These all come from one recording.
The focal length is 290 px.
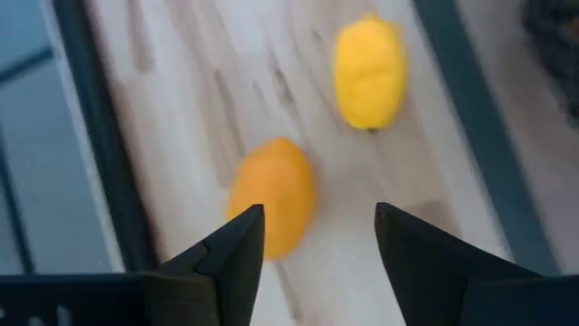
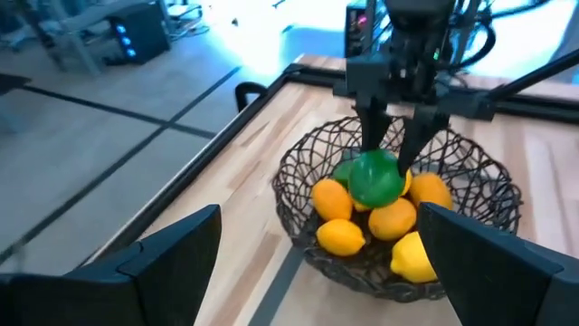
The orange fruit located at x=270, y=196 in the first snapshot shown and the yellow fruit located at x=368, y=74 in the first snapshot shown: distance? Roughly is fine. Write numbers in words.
nine centimetres
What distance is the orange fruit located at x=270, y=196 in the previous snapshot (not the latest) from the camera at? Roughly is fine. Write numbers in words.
seventeen centimetres
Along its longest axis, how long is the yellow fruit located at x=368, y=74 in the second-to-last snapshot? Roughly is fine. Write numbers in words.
seven centimetres
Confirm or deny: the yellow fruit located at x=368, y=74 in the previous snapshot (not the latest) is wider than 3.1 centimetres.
yes
